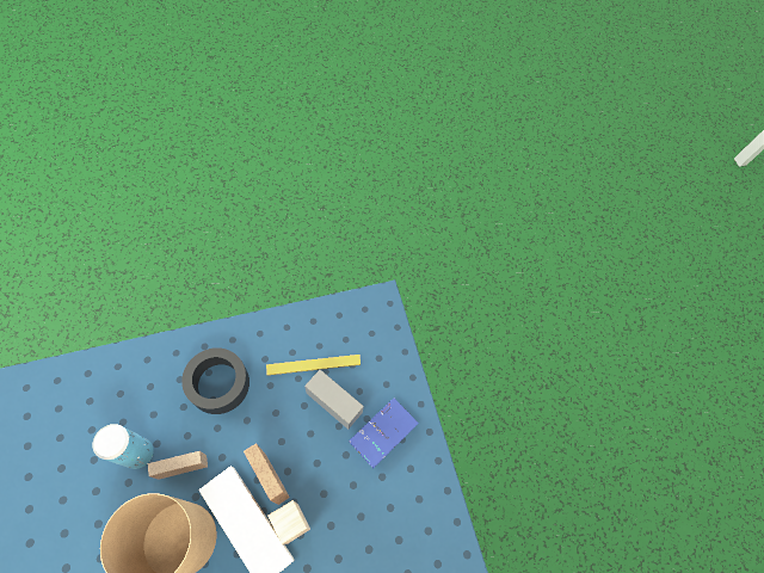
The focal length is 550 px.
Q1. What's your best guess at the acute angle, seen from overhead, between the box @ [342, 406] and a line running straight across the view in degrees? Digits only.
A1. 39

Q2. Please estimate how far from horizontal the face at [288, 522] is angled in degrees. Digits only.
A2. 0

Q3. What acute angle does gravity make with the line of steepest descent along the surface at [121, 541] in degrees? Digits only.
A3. 1

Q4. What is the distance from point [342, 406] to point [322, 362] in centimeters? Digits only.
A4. 11.5

